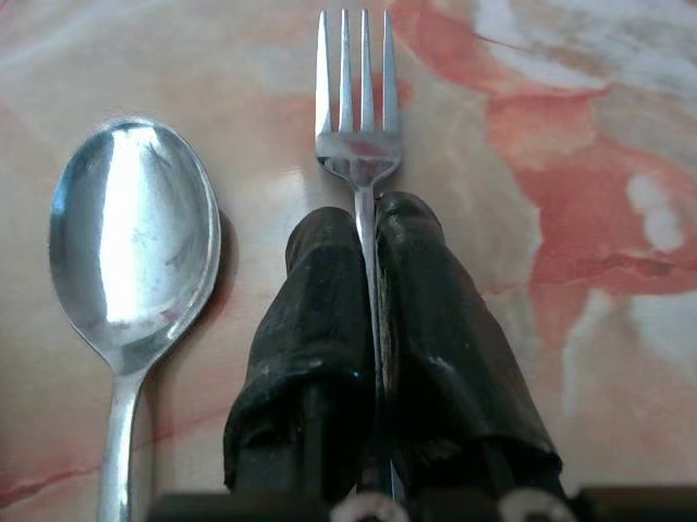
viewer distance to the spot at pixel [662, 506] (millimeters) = 75
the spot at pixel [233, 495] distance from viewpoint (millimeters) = 63
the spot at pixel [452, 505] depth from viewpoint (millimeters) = 78
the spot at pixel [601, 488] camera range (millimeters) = 67
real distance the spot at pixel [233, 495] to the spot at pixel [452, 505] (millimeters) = 39
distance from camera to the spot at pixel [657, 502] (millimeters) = 74
